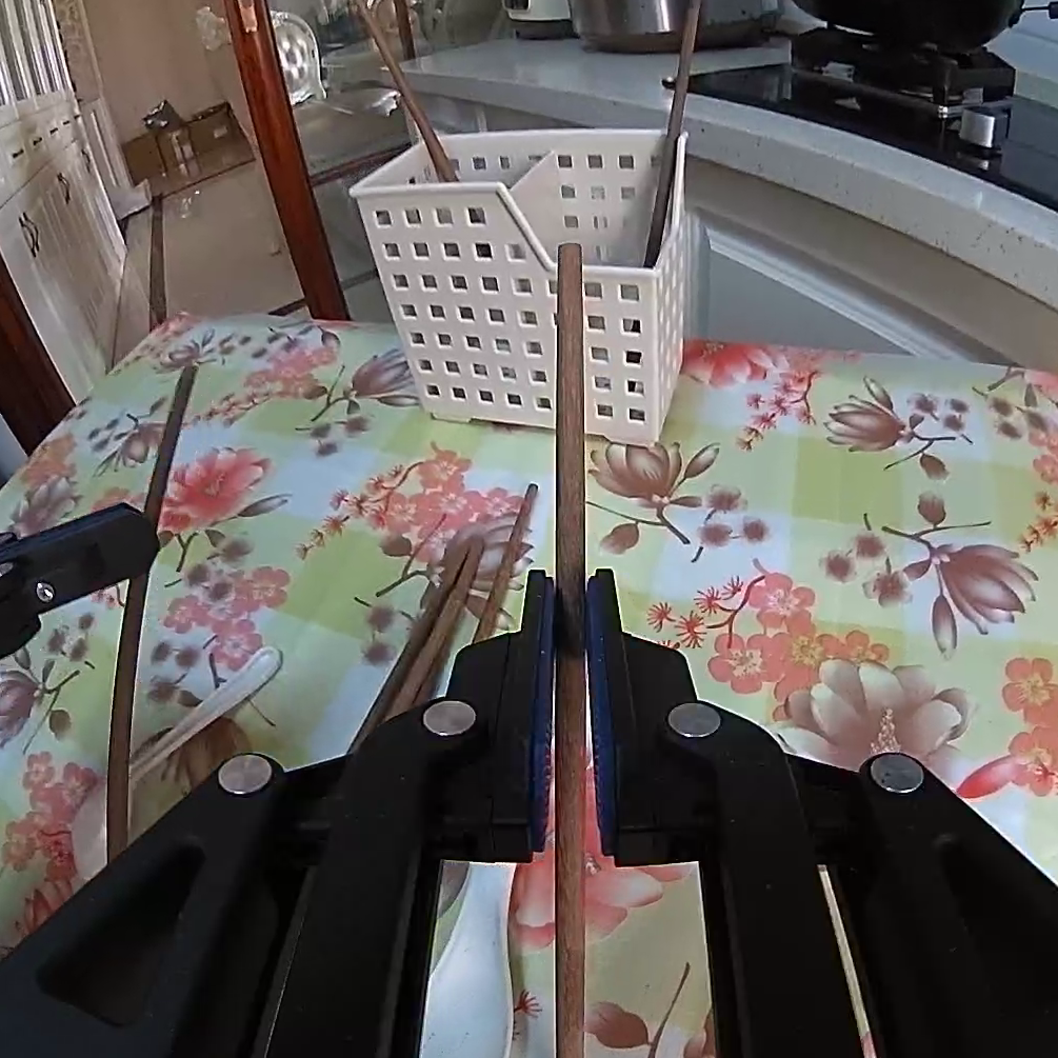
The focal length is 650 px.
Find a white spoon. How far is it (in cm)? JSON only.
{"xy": [91, 819], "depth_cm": 19.3}
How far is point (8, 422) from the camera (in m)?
1.02
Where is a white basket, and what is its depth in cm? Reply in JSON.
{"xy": [465, 254], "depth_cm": 28.9}
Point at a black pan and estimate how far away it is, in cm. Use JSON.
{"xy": [898, 2], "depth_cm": 46.0}
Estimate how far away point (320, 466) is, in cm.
35.6
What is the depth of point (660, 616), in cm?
26.3
